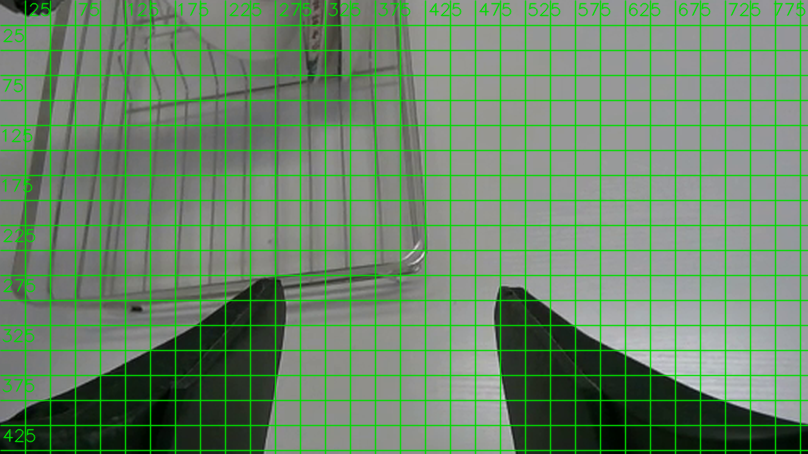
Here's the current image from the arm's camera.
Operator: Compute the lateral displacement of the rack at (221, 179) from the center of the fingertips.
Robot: left by 15.5 centimeters
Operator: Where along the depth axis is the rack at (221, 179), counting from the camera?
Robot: 56.5 centimeters
